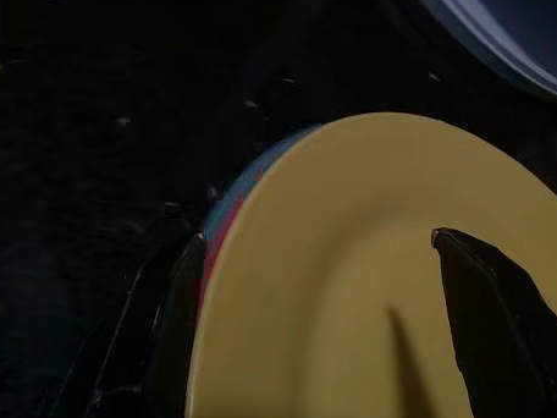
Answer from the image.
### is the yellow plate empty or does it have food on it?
the part in view is empty

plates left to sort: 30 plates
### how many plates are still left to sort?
there are 30 plates left to sort.

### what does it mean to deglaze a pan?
adding liquid to loosen the browned bits

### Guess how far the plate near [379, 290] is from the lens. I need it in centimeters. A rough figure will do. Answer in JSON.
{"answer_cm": 15}

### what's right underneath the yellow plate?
there are pink and blue edges showing under it, like more plates stacked below.

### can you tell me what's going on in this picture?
dark gripper fingers are at a yellow plate with pink and blue layers under it, on a dark speckled surface with a pale round dish in the corner.

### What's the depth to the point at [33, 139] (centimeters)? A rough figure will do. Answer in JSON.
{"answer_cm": 14}

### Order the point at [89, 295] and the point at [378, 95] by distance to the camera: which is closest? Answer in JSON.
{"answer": "point at [89, 295]"}

